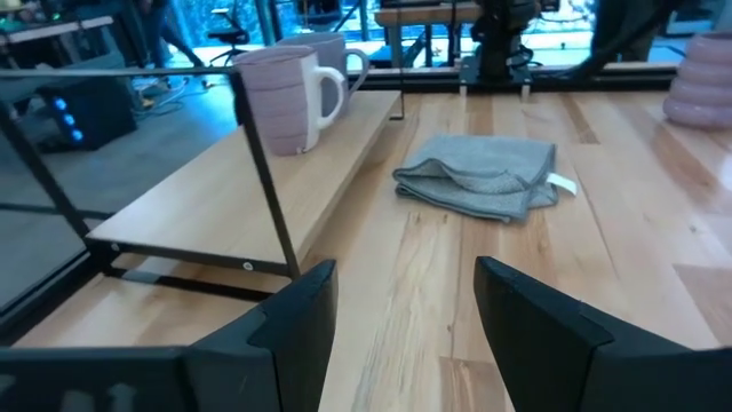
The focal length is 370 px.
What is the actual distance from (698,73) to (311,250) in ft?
1.701

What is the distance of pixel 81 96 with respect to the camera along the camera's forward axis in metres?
2.711

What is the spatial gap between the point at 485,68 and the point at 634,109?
9.71 inches

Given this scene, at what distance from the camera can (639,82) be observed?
619 mm

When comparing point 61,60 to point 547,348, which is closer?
point 547,348

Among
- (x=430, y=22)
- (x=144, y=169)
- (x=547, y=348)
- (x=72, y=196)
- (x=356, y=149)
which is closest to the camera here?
(x=547, y=348)

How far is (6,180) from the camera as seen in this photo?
255.1 centimetres

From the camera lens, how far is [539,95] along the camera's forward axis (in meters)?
0.646

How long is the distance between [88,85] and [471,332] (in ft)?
11.361

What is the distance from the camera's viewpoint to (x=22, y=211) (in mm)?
2175

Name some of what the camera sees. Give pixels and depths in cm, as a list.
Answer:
- deeper purple mug (699,79): 45.7 cm

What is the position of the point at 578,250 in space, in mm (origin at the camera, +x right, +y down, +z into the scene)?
(179, 35, 317)

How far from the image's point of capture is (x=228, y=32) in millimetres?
4599

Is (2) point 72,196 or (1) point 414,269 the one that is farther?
(2) point 72,196

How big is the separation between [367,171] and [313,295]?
393mm

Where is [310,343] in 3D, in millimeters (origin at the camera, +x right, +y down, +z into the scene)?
(-12, 28, 77)

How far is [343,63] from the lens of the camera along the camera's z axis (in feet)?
1.532

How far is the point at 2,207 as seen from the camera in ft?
7.156
